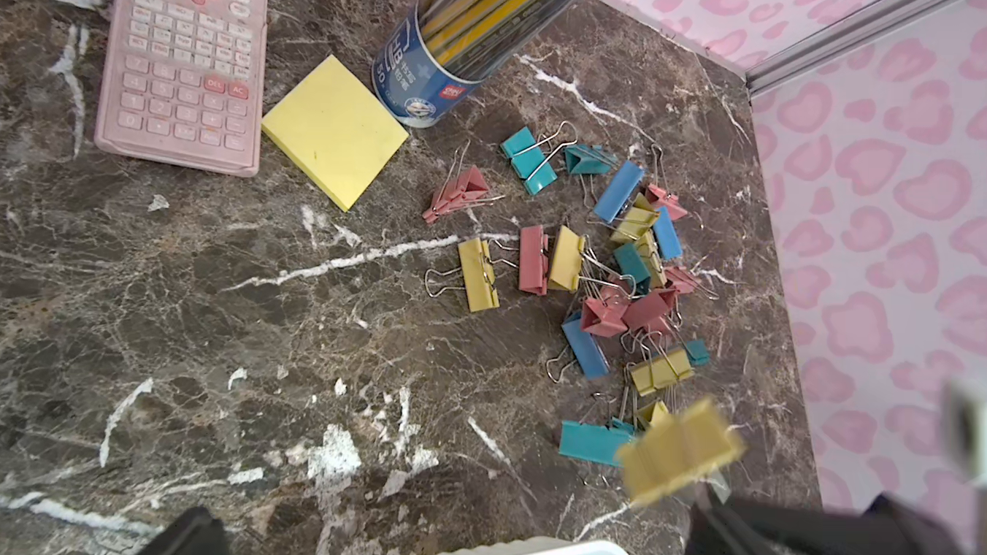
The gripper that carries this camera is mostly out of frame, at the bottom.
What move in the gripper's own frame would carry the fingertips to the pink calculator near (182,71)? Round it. 6in left, then 2in up, then 9in forward
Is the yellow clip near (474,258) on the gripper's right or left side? right
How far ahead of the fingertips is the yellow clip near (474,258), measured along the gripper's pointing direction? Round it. 11in
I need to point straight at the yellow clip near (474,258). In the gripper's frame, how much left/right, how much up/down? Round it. 1in right, then 3in down
